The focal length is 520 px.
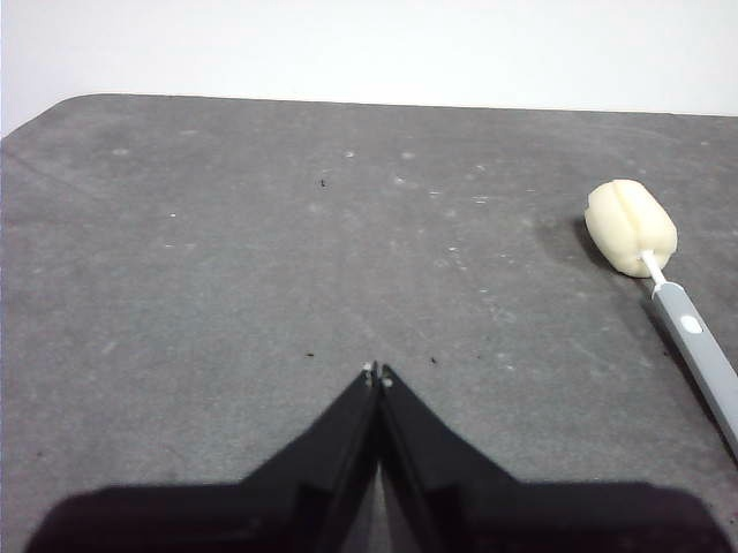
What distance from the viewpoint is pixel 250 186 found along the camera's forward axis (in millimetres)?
502

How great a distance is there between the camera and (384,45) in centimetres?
70.0

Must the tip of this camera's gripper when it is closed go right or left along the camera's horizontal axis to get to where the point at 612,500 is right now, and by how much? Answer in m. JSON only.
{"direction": "right", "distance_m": 0.025}

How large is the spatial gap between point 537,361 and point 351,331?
11.5cm

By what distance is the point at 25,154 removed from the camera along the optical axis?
53.6 centimetres

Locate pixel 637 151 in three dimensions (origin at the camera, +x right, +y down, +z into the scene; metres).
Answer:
(0.313, -0.152, 0.636)

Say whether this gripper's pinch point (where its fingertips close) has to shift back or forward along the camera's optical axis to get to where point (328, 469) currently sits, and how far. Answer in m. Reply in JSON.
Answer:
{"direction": "back", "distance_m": 0.050}

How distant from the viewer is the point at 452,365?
307 mm

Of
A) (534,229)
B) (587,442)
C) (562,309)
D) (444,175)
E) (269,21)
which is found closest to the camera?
(587,442)

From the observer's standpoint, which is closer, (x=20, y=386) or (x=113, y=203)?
(x=20, y=386)

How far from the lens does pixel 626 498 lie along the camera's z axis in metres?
0.06

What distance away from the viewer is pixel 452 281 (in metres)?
0.38

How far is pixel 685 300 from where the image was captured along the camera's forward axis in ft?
1.09

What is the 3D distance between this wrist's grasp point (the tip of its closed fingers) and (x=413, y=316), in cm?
21.3

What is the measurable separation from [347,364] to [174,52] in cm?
57.9

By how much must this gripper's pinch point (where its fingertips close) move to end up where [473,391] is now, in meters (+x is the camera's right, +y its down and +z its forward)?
(0.053, 0.036, 0.158)

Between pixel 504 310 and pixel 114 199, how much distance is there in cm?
34.7

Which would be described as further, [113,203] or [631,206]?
[113,203]

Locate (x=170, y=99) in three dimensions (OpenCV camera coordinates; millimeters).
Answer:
(-282, -243, 716)

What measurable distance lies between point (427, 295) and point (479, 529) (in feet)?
1.03

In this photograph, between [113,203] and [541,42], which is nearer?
[113,203]

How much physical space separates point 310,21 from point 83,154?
329mm

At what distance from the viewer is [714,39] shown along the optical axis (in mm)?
715

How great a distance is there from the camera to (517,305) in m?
0.36

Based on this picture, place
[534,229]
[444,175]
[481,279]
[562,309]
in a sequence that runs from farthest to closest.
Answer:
[444,175] > [534,229] > [481,279] > [562,309]

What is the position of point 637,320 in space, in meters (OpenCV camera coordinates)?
(0.173, 0.029, 0.352)

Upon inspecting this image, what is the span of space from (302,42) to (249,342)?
1.694 ft
